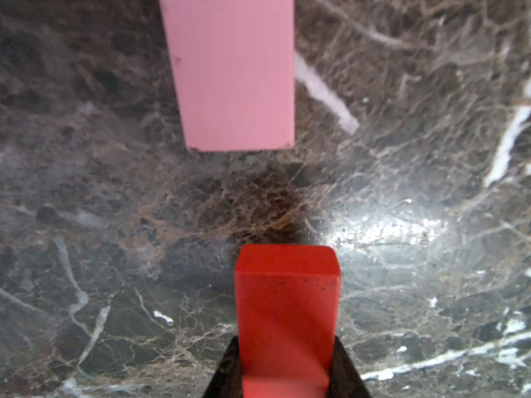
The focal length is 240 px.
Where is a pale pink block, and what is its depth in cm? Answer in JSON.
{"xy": [230, 39], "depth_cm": 5.7}
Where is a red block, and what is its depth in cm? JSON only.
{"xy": [285, 277], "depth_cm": 6.6}
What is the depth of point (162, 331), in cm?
11.3
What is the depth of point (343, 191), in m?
0.088
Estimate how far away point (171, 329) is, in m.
0.113
